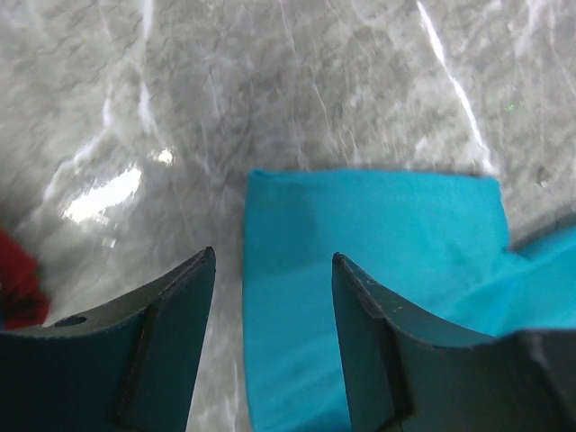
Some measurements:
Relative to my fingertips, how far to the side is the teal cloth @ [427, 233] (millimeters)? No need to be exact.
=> right: 81
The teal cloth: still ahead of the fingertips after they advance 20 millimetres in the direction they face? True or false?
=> true
